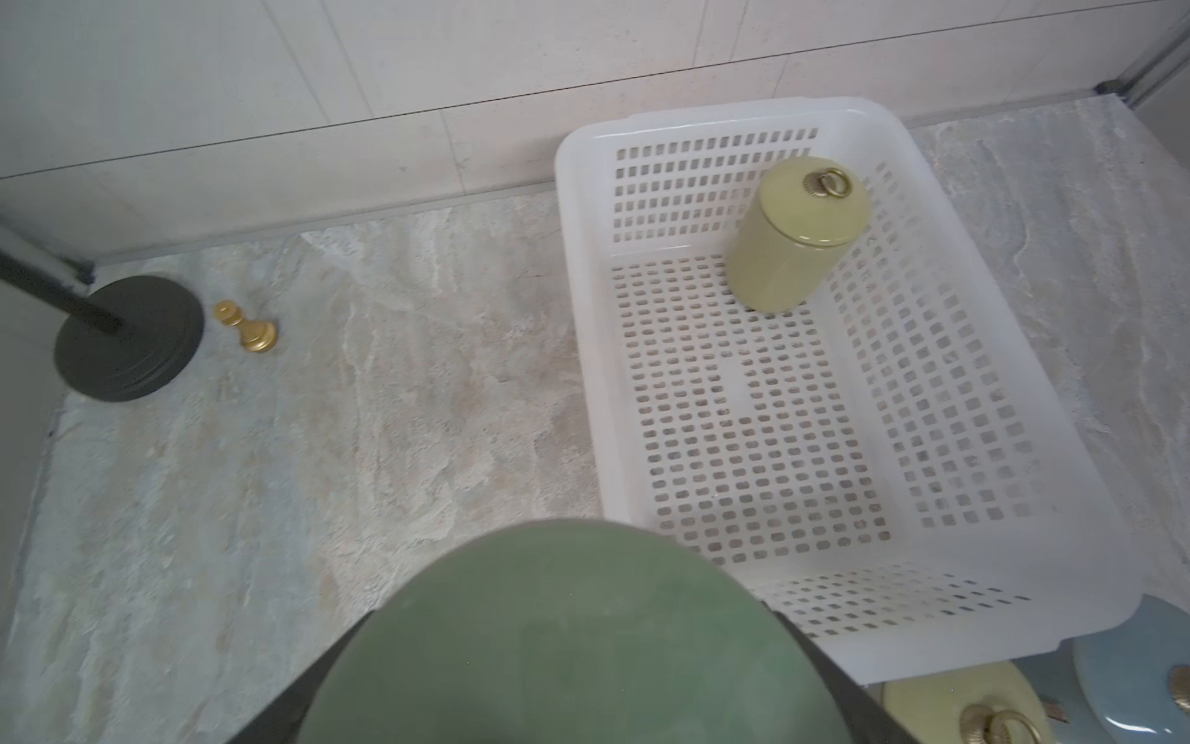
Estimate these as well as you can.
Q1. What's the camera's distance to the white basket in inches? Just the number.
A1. 12.9

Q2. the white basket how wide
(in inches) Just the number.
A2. 10.4

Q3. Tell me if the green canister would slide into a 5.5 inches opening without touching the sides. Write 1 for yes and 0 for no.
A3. 1

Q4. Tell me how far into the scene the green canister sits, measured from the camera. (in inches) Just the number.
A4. 11.4

